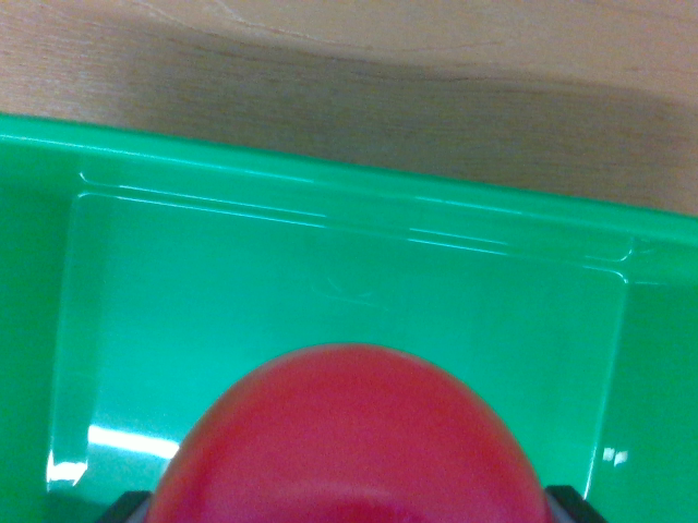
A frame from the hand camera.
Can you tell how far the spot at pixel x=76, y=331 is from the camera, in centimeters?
41.8
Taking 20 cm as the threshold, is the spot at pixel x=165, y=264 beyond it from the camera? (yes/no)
Yes
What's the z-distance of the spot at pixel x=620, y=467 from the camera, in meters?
0.400
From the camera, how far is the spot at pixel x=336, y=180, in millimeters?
283
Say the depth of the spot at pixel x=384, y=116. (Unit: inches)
15.9
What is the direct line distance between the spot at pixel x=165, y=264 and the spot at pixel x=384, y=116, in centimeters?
16.3
